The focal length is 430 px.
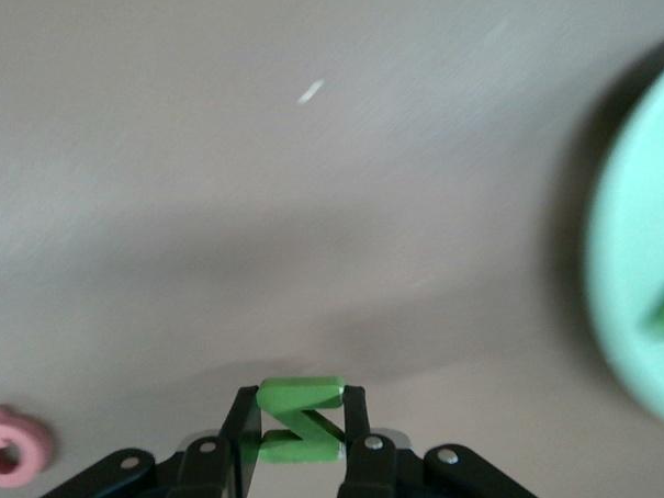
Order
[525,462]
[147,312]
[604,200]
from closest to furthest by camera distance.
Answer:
[604,200], [147,312], [525,462]

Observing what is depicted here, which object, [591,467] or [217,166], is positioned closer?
[217,166]

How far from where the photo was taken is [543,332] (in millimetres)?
204

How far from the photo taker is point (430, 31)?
0.179 metres

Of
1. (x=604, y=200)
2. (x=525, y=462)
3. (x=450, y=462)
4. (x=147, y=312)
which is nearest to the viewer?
(x=450, y=462)

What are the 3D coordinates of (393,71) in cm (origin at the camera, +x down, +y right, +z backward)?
(-7.5, 2.6, -18.1)

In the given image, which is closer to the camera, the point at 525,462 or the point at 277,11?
the point at 277,11

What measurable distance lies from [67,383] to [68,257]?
0.061 metres

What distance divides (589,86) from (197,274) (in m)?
0.193

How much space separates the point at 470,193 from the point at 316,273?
0.256ft

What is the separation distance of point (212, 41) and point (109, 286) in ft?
0.383

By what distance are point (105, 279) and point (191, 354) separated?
52 mm

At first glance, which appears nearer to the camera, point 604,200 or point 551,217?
point 604,200

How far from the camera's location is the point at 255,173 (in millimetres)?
186

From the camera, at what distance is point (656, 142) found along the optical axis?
7.32 inches

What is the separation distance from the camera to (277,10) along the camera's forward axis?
175 millimetres

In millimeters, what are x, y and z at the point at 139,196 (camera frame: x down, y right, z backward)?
(-23, -84, -185)

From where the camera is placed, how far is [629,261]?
19.6 centimetres

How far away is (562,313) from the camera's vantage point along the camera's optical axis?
0.202 metres

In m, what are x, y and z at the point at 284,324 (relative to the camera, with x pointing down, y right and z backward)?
(0.035, -0.022, -0.198)

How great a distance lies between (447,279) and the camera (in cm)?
19.8

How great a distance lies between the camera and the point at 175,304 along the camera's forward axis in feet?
0.635

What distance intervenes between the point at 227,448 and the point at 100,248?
118 millimetres
